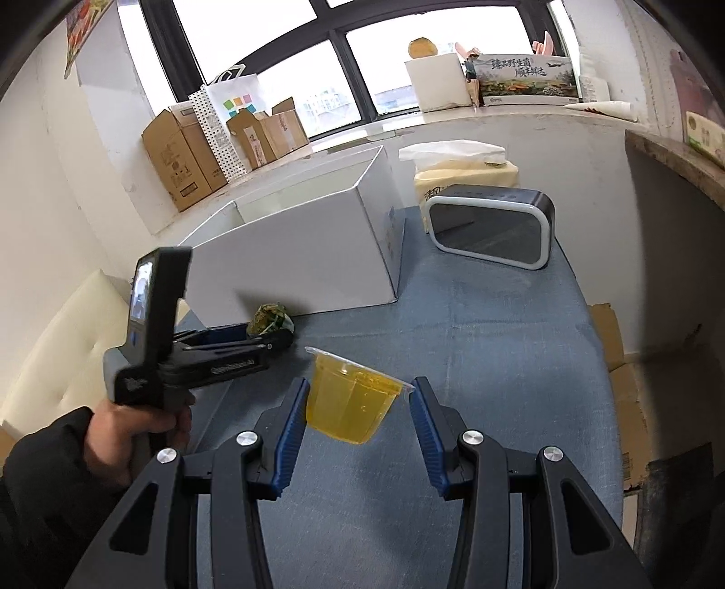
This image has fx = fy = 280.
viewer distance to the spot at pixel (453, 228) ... 0.273 meters
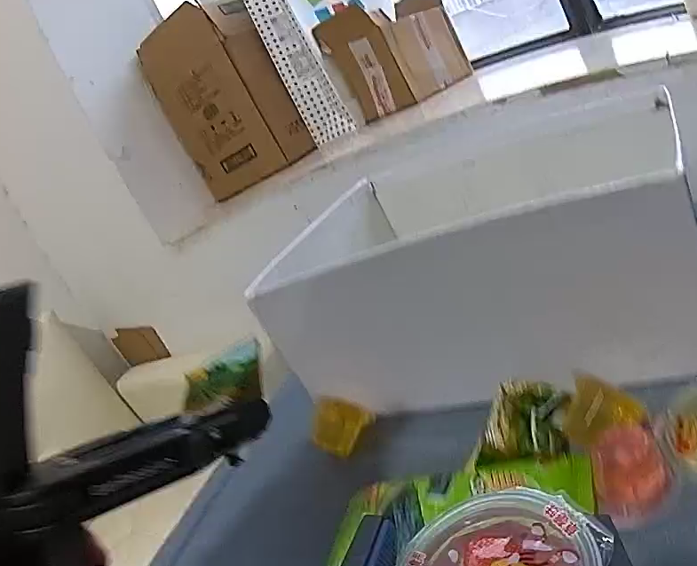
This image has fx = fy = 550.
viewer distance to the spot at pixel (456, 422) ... 0.327 meters
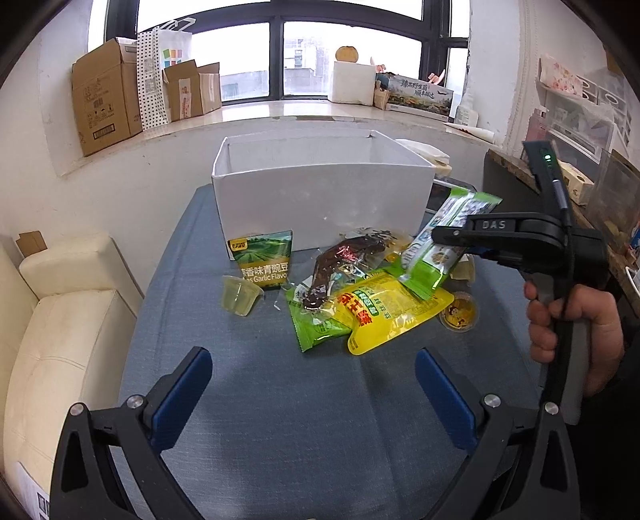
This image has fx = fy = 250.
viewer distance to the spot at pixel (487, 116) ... 0.577 meters
